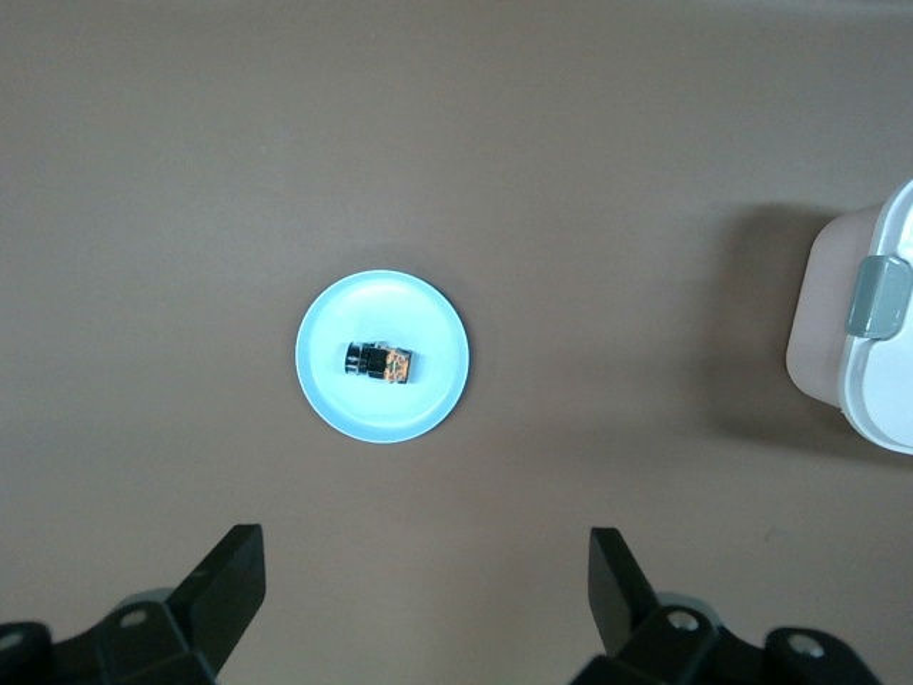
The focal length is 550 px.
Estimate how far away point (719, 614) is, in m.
0.625
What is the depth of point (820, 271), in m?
0.539
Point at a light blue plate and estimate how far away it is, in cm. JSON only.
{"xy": [391, 307], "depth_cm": 59.9}
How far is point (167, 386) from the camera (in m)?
0.622
